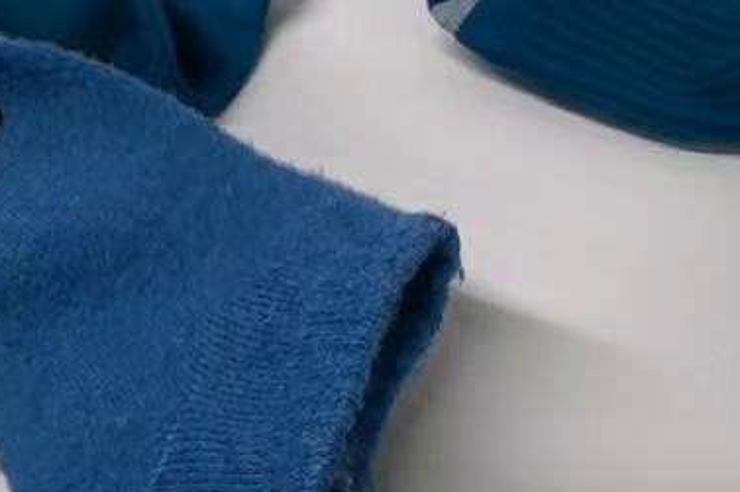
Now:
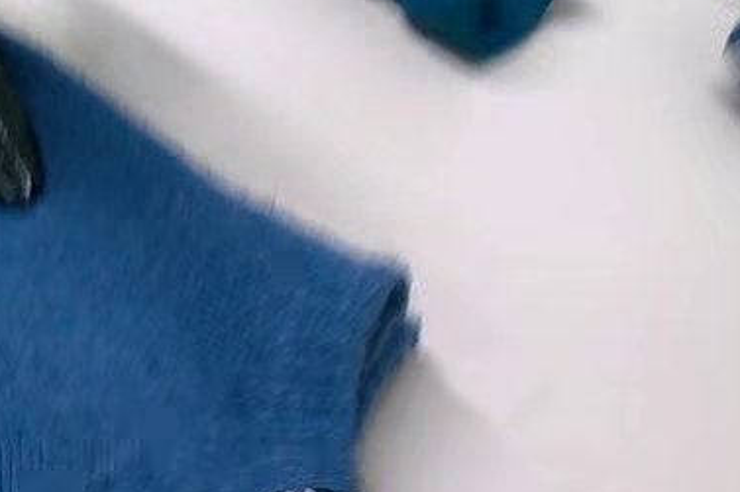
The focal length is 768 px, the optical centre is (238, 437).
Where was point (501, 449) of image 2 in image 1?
out of view
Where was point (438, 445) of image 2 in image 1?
out of view
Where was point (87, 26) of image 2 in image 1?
out of view
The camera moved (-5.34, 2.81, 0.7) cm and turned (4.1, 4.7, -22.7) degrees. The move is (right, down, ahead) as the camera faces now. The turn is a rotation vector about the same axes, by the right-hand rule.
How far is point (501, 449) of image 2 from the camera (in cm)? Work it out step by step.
Match in image 1: out of view, so can't triangulate
Estimated depth ~ 12.6 cm
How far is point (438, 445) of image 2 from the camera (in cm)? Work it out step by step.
Match in image 1: out of view, so can't triangulate
Estimated depth ~ 12.6 cm
